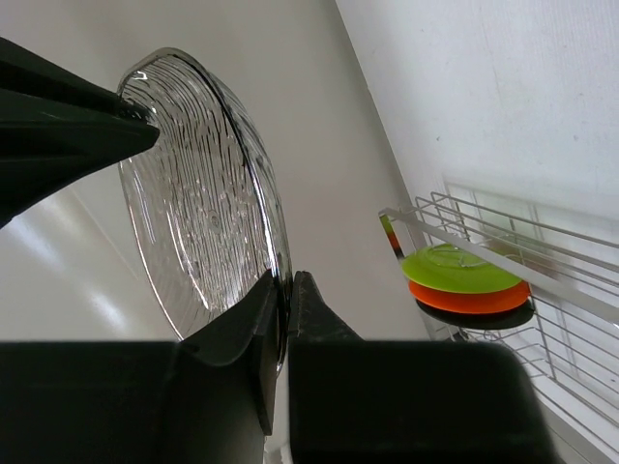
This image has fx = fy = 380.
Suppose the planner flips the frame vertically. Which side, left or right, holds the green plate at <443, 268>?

Right.

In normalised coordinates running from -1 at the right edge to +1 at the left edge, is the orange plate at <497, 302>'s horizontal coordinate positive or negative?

Negative.

